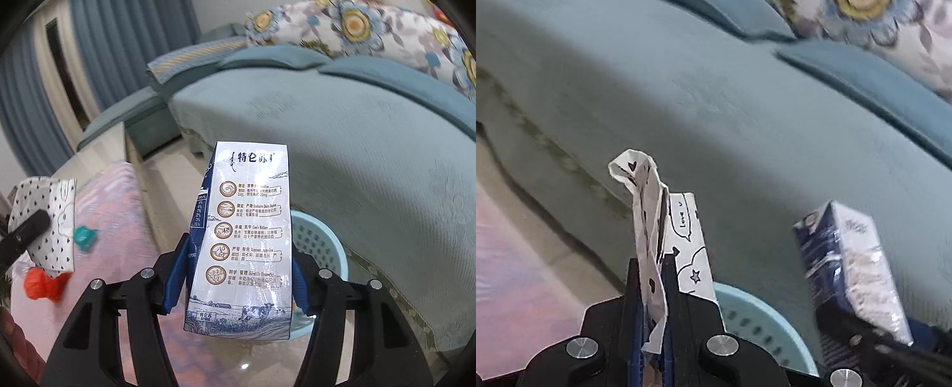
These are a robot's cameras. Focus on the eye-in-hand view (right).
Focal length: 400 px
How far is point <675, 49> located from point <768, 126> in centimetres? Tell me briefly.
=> Best guess: 23.3cm.
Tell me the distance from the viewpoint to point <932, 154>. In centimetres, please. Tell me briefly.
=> About 68.5cm.
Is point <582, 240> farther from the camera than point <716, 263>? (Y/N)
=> Y
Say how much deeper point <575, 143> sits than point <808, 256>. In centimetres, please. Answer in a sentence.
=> My estimate is 39.2cm.
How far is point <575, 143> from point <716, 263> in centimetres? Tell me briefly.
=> Close to 31.4cm.
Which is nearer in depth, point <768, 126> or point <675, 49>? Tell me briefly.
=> Going with point <768, 126>.
